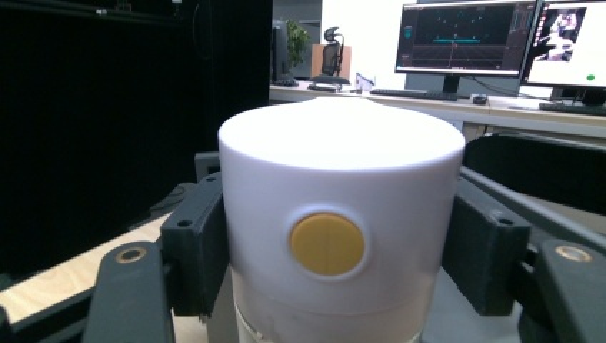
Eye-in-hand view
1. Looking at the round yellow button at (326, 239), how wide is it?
About 1.4 centimeters.
